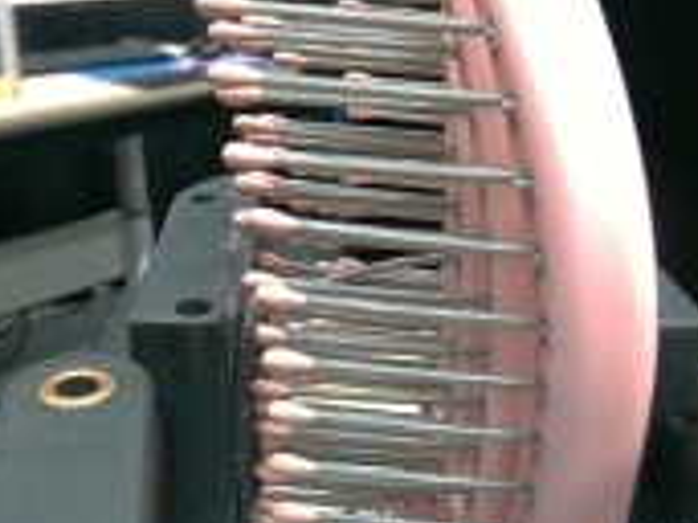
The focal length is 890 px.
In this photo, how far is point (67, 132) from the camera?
3.982ft

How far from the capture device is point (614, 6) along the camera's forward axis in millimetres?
1345

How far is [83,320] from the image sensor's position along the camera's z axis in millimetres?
2334

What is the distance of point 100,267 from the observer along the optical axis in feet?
6.44

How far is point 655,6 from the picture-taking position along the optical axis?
4.272 feet

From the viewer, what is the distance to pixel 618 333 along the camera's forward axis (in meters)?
0.08

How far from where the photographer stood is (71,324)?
90.56 inches

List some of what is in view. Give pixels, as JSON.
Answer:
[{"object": "bristles", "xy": [336, 410]}]

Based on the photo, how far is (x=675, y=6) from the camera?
128.0 cm
